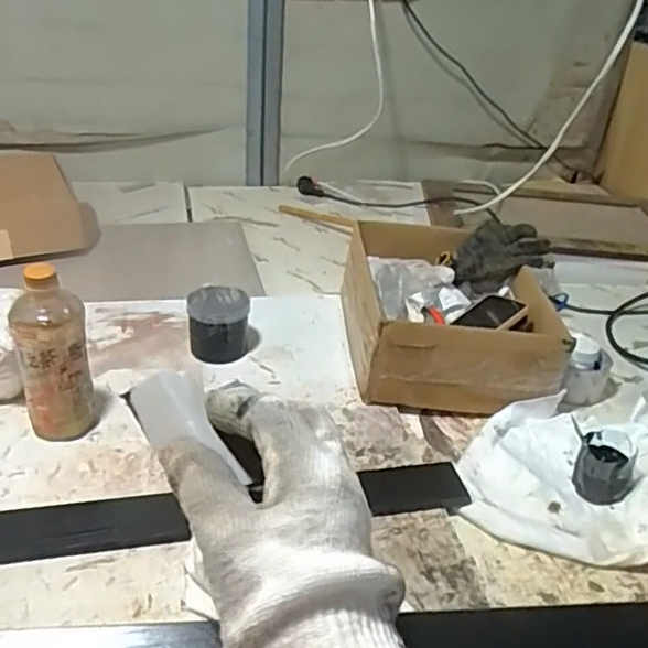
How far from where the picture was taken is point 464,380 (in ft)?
2.695

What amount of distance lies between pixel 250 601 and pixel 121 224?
115.7cm

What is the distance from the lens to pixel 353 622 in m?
0.253

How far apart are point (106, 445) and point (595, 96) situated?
4.508 ft

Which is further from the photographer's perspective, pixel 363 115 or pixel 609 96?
pixel 609 96

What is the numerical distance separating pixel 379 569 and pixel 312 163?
49.51 inches

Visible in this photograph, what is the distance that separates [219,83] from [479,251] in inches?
27.55

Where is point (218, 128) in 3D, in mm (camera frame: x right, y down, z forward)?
(-227, -422, 1433)

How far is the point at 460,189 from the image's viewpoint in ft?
4.642

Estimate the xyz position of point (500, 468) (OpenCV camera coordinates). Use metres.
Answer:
(0.202, 0.165, 0.758)

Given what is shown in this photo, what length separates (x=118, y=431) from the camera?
30.18 inches

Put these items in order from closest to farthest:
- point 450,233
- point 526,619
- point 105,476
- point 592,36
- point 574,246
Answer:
1. point 526,619
2. point 105,476
3. point 450,233
4. point 574,246
5. point 592,36

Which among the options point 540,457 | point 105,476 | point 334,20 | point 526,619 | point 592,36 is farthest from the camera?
point 592,36

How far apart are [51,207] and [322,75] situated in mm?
609

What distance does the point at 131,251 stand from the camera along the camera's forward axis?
1.293 m

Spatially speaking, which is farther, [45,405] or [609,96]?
[609,96]

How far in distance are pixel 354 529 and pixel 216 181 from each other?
1.309m

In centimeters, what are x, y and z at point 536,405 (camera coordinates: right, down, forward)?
(27.1, 10.3, 84.8)

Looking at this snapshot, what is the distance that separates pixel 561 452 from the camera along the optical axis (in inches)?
30.96

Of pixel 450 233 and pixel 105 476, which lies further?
pixel 450 233

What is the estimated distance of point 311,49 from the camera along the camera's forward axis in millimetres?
1327

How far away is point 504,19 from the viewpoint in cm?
142.4

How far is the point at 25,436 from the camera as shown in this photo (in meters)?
0.743
